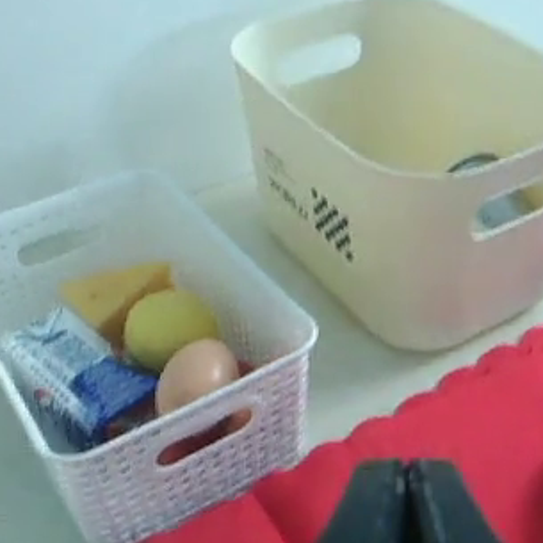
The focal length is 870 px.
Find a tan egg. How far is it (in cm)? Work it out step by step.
Location: (202, 365)
Edges: (158, 388), (232, 353)
Size in pixels = √((232 - 158)² + (388 - 353)²) = 82 px
Physical size ≈ 4.3 cm
Distance from the camera = focal length × physical size / size in pixels = 870 × 4.3 / 82 = 45.6 cm
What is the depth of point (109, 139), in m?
0.654
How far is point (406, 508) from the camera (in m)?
0.100
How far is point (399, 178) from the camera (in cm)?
47.6
